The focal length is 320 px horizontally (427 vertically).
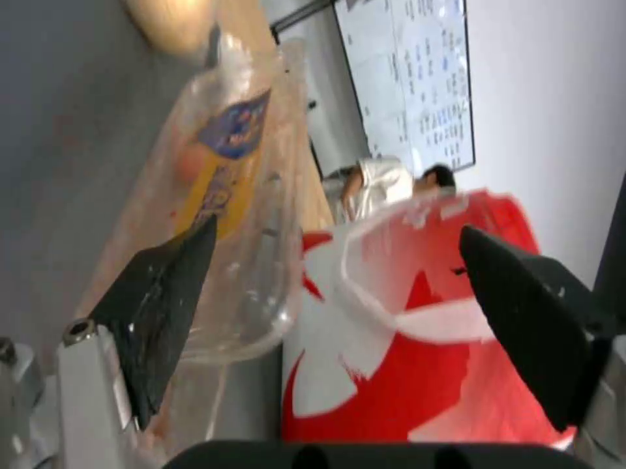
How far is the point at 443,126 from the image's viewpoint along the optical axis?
112.83 inches

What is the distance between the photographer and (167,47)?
0.260 meters

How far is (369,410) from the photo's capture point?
0.279m

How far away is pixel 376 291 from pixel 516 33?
2795 mm

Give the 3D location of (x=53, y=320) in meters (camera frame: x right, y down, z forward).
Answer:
(-0.125, 0.032, 0.153)

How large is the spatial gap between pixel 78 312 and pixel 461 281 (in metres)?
0.271

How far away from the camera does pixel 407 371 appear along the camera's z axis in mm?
273

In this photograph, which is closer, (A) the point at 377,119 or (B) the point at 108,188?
(B) the point at 108,188

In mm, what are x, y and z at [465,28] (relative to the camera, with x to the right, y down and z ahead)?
(1190, -1186, 2425)

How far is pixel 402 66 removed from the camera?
105.02 inches

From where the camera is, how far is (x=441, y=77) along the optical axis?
2.649m

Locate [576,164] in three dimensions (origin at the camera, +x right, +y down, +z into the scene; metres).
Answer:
(2.370, -0.459, 2.790)

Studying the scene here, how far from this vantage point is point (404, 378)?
27.3 cm

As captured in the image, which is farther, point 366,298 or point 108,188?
point 366,298

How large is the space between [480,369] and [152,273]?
255 mm

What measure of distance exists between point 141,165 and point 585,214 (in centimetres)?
391.3

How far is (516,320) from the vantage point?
3.63 inches

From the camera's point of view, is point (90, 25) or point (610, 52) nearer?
point (90, 25)

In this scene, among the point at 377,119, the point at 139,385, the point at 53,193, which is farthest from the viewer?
the point at 377,119

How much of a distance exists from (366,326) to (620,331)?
243 mm

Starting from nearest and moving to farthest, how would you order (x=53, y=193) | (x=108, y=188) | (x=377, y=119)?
(x=53, y=193) < (x=108, y=188) < (x=377, y=119)

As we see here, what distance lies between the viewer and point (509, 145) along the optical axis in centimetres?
278.6

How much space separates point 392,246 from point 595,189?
3602 mm
